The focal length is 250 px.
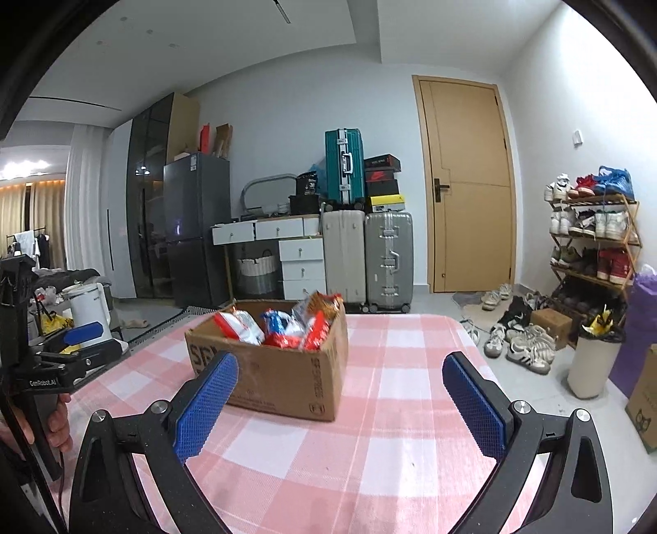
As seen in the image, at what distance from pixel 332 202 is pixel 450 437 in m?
2.008

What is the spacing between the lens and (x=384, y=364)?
0.418 metres

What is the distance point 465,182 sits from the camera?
217.4cm

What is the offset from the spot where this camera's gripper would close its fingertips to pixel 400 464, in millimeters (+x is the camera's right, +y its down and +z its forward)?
(62, 154, 82)

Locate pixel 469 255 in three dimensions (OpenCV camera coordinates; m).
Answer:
(1.324, -0.293, 2.349)

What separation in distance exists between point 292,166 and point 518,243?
8.337ft

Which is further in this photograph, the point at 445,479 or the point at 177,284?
the point at 177,284

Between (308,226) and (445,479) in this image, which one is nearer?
(445,479)

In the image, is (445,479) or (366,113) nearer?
(445,479)

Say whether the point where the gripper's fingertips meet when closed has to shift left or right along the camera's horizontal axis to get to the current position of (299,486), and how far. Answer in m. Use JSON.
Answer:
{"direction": "left", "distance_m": 0.041}

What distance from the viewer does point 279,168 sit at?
7.768 ft

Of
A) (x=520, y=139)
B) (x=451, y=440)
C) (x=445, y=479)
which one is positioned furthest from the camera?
(x=520, y=139)

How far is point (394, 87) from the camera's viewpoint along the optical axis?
6.632 feet

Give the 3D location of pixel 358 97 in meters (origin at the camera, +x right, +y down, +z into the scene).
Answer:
(0.191, -1.946, 2.096)

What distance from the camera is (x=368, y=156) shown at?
2241mm

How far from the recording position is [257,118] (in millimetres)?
2269

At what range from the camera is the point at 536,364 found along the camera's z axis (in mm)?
973

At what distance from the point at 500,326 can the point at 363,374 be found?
1433 millimetres

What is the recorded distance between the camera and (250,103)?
223.3 centimetres

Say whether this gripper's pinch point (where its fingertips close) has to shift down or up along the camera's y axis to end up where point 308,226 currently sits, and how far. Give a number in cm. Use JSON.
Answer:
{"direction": "up", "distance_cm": 50.8}

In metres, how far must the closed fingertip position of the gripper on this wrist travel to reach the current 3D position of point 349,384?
0.268

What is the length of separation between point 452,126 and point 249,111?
223.6cm

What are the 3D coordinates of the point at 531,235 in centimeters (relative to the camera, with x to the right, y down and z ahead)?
(195.5, -49.6, 199.6)

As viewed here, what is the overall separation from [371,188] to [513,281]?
1.842 meters

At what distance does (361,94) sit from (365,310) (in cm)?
219.7

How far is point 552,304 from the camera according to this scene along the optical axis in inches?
54.11

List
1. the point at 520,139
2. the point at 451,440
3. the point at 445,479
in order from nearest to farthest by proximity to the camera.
the point at 445,479, the point at 451,440, the point at 520,139
